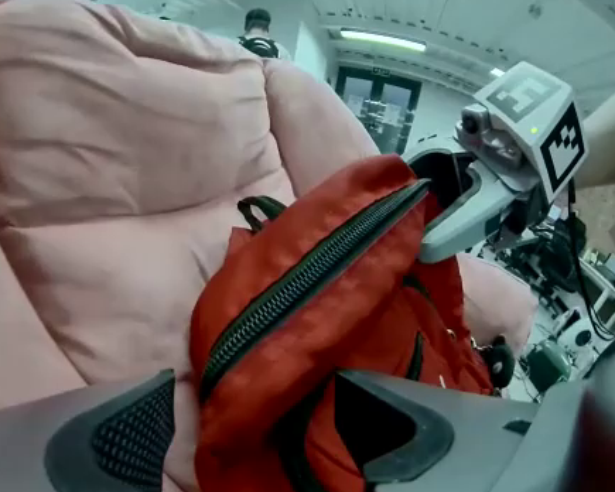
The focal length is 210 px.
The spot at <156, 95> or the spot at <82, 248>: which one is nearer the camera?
The spot at <82, 248>

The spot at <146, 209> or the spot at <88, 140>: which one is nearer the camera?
The spot at <88, 140>

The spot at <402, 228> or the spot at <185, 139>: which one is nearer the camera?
The spot at <402, 228>

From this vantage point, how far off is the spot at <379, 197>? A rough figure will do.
Approx. 14 cm

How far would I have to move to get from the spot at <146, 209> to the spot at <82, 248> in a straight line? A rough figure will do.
Approx. 6 cm

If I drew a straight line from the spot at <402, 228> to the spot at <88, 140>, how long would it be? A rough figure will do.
Approx. 21 cm

